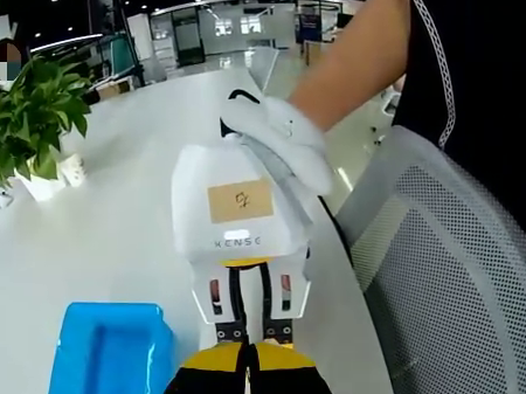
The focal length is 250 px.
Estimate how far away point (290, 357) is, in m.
0.090
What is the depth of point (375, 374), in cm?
18.8
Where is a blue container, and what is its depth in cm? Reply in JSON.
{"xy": [115, 352], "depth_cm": 22.5}
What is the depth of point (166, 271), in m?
0.303
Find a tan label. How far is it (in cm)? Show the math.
Location: (247, 200)
Edges: (210, 205), (271, 196)
Apparent size = sqrt((271 - 210)^2 + (205 - 196)^2) = 62 px
Actual size ≈ 2.7 cm
Distance from the camera = focal length * actual size / apparent size = 250 * 2.7 / 62 = 10.9 cm
